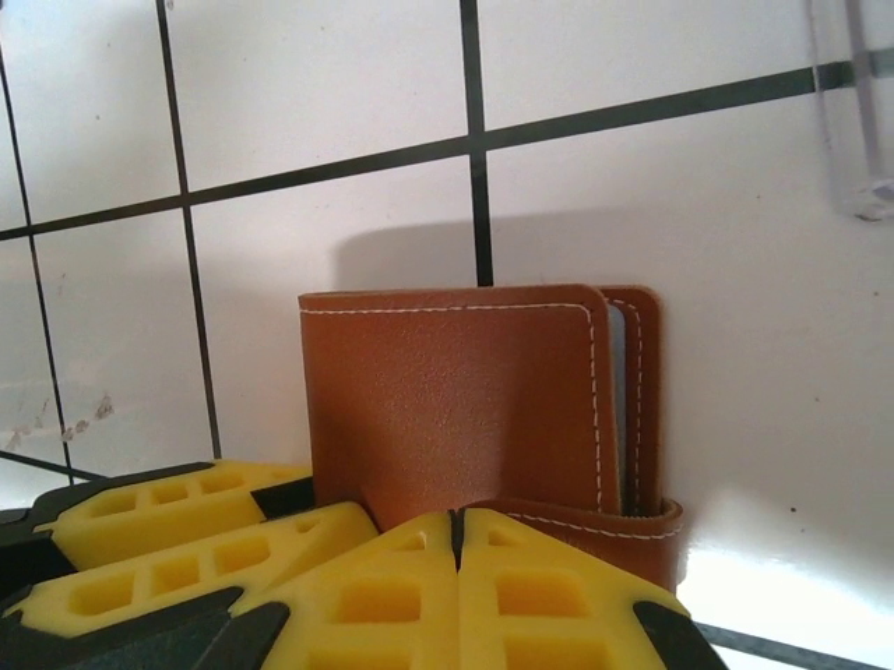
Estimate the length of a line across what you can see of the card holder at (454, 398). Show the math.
True span ~ 7.6 cm
Edge pixels: (312, 446), (659, 434)
Span in pixels = sqrt((659 - 312)**2 + (446 - 434)**2) = 347 px
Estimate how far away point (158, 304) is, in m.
0.181
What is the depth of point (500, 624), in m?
0.059
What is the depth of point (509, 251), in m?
0.116
